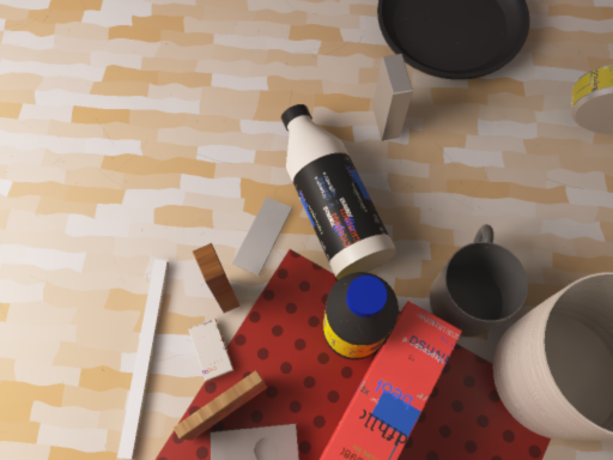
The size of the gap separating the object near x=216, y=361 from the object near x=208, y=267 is 0.9 cm.
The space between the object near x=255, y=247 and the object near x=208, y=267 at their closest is 1.6 cm.
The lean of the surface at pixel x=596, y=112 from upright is 0 degrees.
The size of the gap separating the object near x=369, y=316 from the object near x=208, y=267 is 8.3 cm.
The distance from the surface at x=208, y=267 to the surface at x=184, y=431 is 13.8 cm.
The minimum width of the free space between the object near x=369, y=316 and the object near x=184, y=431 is 6.9 cm.
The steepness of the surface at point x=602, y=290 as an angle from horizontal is 90 degrees.
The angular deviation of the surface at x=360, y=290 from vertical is 90 degrees.
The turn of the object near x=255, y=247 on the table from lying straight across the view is 66 degrees.
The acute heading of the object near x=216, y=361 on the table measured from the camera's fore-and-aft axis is 22 degrees.
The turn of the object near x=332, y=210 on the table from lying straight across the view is 67 degrees.
